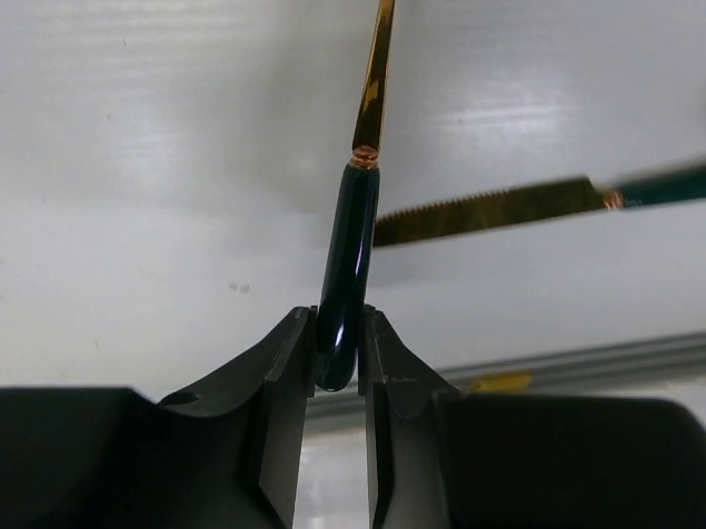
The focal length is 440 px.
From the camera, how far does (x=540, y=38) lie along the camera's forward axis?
0.14 meters

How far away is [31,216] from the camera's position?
0.513 feet

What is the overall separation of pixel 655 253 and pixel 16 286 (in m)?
0.29

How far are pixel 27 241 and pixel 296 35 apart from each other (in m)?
0.13

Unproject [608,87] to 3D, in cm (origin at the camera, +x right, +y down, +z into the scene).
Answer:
(8.9, -6.1, 15.1)

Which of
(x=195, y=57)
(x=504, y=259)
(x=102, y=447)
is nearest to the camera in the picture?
(x=102, y=447)

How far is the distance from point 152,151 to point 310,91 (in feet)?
0.19

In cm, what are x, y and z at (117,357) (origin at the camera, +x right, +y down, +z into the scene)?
(-11.5, 4.6, 21.2)

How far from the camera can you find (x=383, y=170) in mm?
162

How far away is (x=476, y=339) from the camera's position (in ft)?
0.78

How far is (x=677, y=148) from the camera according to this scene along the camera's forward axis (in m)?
0.17

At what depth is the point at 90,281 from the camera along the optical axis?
0.18m

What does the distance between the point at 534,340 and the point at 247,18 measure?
211 millimetres

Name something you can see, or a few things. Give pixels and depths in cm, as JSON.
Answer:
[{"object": "gold-shafted utensil", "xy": [347, 255], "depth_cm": 12.8}, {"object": "knife", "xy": [497, 210], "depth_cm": 18.0}]

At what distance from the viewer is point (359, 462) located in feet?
1.02

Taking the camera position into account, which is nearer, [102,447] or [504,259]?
[102,447]

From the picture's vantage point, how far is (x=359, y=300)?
0.14 metres

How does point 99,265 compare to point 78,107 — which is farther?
point 99,265
